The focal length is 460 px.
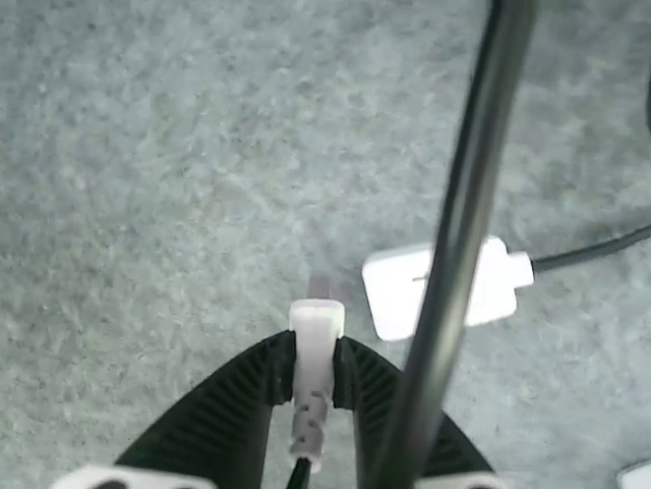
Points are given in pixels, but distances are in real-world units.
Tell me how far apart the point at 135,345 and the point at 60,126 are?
0.321 ft

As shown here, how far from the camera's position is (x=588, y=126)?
0.157 m

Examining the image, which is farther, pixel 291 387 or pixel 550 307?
pixel 550 307

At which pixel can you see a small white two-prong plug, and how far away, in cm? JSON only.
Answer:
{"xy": [316, 337], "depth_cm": 12.9}

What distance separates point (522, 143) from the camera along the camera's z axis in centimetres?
16.1

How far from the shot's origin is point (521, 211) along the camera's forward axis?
0.557 ft

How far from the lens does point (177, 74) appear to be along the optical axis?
0.164 meters

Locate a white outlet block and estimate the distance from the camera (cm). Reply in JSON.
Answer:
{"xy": [392, 295], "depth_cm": 15.4}

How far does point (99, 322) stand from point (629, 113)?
225mm

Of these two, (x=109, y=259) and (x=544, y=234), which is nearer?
(x=544, y=234)

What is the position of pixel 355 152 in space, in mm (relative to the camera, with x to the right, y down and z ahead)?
(7, -34, 168)

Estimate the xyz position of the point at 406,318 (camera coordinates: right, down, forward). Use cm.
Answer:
(2.4, 2.5, 15.5)

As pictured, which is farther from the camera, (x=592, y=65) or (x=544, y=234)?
(x=544, y=234)

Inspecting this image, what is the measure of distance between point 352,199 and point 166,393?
0.131 m

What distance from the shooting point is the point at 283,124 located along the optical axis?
16.7cm

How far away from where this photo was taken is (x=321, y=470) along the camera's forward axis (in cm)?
22.6

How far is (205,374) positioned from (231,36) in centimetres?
14.3

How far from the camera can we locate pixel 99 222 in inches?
7.43

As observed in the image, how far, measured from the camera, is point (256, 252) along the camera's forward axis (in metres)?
0.186

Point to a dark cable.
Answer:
[468, 204]
